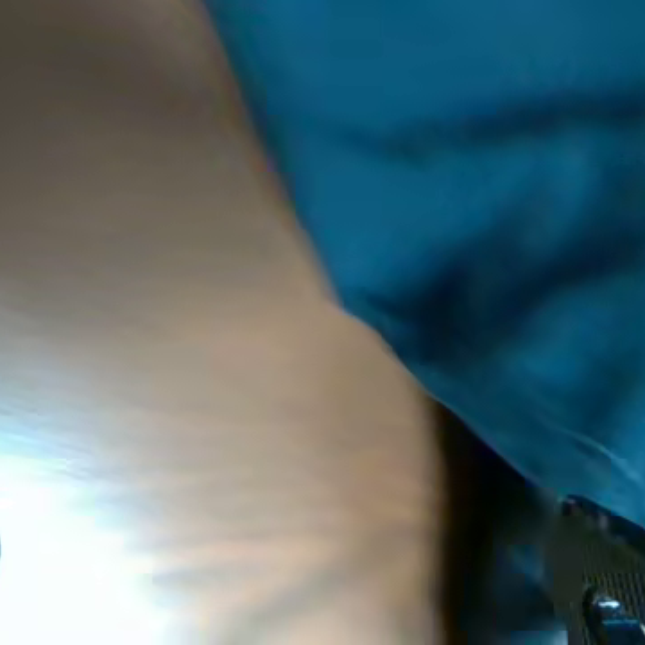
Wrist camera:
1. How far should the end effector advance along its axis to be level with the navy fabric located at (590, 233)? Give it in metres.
0.172 metres
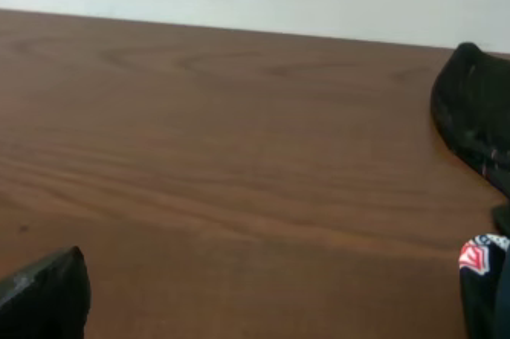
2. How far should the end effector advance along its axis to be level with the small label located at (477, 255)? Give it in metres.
0.177 metres
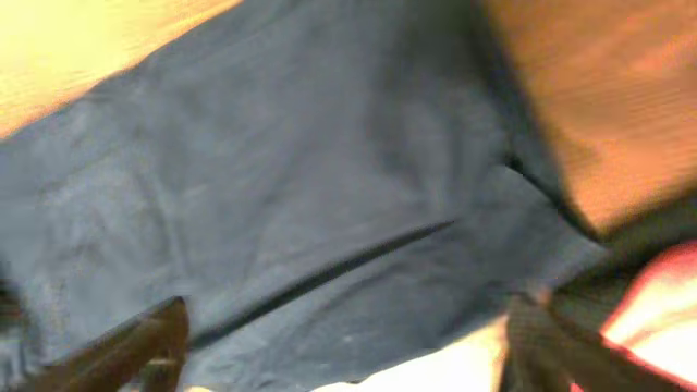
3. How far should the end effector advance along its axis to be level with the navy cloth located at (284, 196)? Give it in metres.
0.173 metres
